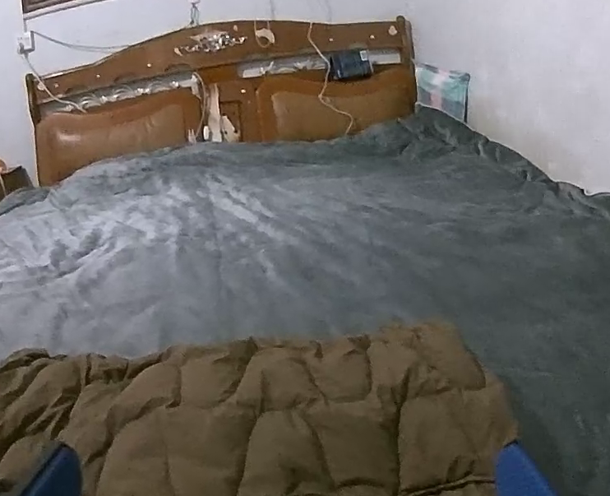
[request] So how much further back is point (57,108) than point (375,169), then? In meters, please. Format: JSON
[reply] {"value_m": 0.46}
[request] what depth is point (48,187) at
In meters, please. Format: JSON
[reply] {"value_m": 1.86}
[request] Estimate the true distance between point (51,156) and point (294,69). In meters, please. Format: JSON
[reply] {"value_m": 1.15}
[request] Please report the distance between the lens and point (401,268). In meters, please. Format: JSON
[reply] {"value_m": 0.87}
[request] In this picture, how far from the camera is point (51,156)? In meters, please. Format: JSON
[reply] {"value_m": 2.03}
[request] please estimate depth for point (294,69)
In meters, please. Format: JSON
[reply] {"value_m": 2.18}
